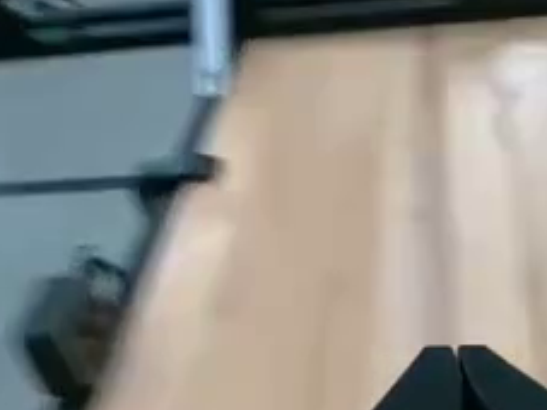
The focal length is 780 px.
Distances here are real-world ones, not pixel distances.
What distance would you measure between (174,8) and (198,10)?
0.11 m

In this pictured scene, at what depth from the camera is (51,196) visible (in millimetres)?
2218

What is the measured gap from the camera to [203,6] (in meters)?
0.70

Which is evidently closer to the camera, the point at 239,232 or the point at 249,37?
the point at 239,232

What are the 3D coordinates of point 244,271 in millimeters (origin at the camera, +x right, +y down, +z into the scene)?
(-16, 41, 476)

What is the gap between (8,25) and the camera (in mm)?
794

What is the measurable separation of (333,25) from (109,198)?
151.4 centimetres

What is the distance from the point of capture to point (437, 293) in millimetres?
429

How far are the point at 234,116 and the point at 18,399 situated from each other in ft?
3.82

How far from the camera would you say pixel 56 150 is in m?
2.44

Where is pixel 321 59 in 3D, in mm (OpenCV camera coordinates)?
(46, -130, 707)

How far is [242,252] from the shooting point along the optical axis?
19.39 inches

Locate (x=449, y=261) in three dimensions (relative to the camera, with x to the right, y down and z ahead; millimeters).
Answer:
(104, 33, 448)

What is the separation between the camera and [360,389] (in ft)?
1.26

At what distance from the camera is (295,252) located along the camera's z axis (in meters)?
0.48

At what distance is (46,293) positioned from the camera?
402 mm

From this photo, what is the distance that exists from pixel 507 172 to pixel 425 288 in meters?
0.13

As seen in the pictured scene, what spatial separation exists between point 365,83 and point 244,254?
0.23 metres

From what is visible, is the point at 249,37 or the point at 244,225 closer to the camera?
the point at 244,225

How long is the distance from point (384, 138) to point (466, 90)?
0.305 feet
